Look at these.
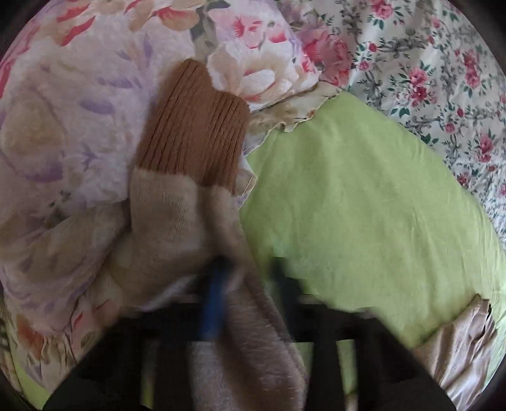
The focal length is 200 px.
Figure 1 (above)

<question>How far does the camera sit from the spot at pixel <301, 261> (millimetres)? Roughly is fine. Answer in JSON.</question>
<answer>{"answer_mm": 122}</answer>
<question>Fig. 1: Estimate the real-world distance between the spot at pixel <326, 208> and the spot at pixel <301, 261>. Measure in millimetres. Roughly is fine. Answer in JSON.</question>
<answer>{"answer_mm": 45}</answer>
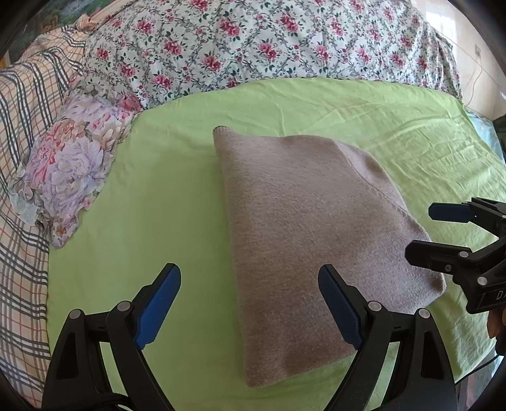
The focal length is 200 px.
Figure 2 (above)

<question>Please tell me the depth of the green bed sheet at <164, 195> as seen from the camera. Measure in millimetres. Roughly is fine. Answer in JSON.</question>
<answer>{"answer_mm": 301}</answer>
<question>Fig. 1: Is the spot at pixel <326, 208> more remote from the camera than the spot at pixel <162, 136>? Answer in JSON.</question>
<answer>{"answer": true}</answer>
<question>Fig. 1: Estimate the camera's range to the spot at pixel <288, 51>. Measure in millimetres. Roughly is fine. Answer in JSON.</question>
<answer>{"answer_mm": 134}</answer>
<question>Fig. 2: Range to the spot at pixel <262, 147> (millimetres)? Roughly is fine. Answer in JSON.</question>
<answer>{"answer_mm": 251}</answer>
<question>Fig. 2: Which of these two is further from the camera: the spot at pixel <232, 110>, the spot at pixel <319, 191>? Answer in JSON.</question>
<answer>{"answer": "spot at pixel <232, 110>"}</answer>
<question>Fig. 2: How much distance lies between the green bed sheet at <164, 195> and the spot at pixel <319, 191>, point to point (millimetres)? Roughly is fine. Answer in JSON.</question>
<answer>{"answer_mm": 240}</answer>
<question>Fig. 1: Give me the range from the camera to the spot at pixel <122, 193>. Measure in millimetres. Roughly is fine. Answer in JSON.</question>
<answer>{"answer_mm": 84}</answer>
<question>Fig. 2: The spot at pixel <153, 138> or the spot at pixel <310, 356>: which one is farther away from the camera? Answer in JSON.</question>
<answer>{"answer": "spot at pixel <153, 138>"}</answer>
